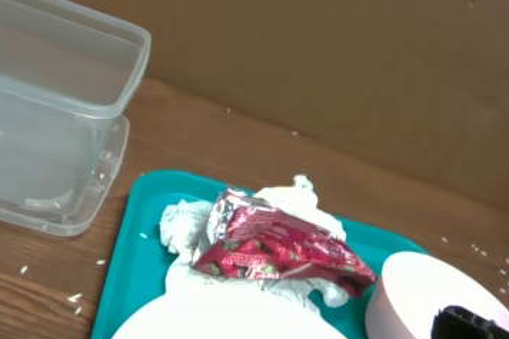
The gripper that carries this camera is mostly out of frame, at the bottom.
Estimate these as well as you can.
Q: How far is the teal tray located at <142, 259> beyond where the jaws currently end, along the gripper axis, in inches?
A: Roughly 7.7in.
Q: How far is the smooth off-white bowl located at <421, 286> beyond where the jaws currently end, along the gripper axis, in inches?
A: Roughly 7.5in.
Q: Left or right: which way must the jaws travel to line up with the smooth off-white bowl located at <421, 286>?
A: Hmm, right.
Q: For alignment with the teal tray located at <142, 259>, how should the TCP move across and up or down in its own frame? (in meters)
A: It's 0.050m to the left and 0.137m down in the gripper's frame.
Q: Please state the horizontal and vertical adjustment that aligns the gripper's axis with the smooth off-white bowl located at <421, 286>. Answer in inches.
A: It's 5.9in to the right and 6.2in down.
